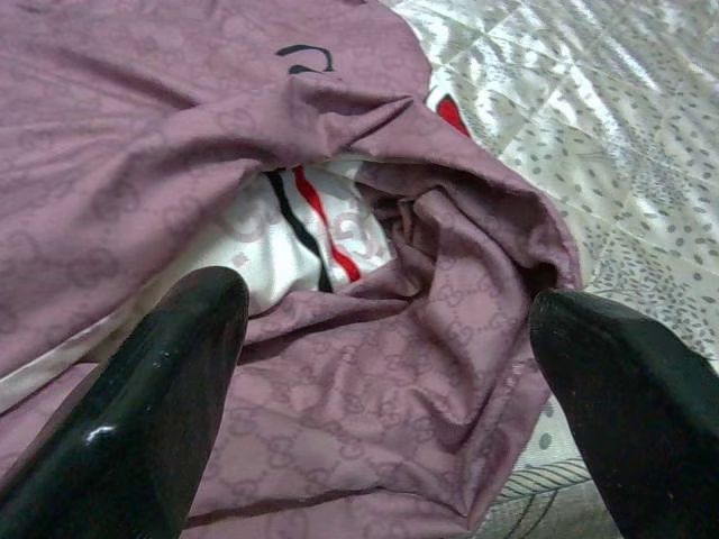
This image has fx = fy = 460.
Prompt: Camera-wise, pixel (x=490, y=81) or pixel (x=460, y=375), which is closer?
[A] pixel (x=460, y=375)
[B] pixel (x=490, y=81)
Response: [A]

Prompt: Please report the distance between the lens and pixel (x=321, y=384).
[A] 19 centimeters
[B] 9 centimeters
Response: [A]

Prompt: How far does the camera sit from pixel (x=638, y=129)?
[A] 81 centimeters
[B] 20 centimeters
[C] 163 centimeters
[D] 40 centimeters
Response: [D]

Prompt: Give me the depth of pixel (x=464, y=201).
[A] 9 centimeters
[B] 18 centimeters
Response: [B]

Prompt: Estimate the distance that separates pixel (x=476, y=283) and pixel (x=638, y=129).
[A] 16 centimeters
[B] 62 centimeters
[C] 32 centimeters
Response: [C]

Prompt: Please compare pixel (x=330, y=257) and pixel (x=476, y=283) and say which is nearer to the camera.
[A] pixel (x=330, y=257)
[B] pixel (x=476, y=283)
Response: [B]

